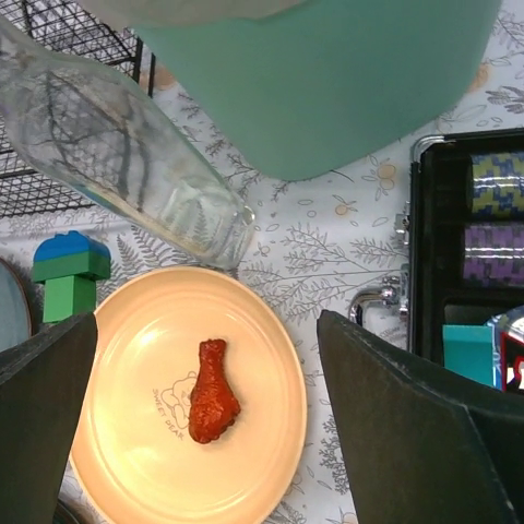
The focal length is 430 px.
If the image were cropped to keep only x < width / 2, would the part of the poker chip case located at <477, 226> be cut out?
A. no
B. yes
Answer: B
To push the poker chip case located at <477, 226> off the farther of the photo's left and right edges, which side of it do I poke, right or left?
A. left
B. right
Answer: B
To push the yellow plate located at <142, 472> aside, should the gripper travel along the left or right part of the frame?
A. left
B. right
Answer: A
Say someone nudges the yellow plate located at <142, 472> straight away from the middle of the picture. Would it slide right or left?
A. left
B. right
Answer: A
